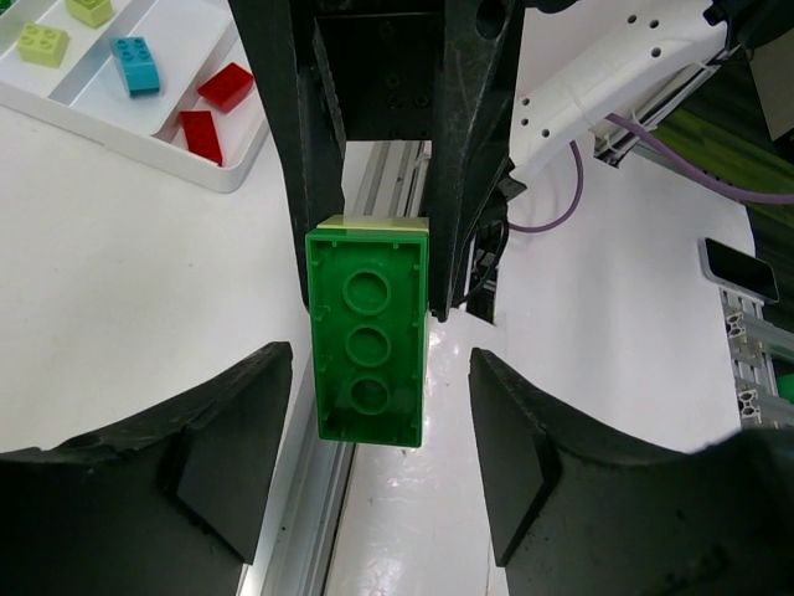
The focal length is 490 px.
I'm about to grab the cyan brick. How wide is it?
roughly 36 millimetres
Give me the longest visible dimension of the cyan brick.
roughly 60 millimetres
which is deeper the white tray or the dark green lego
the white tray
